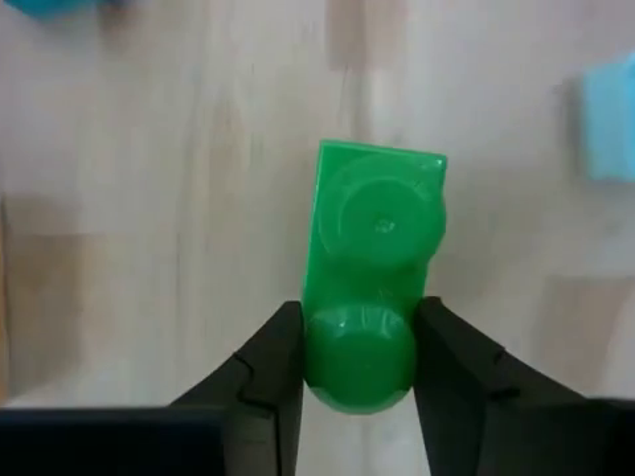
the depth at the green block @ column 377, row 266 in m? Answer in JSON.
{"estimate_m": 0.09}
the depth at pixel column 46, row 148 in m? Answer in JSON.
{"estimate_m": 0.12}
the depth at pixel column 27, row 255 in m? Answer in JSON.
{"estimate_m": 0.13}
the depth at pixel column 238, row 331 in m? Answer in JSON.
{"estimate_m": 0.14}
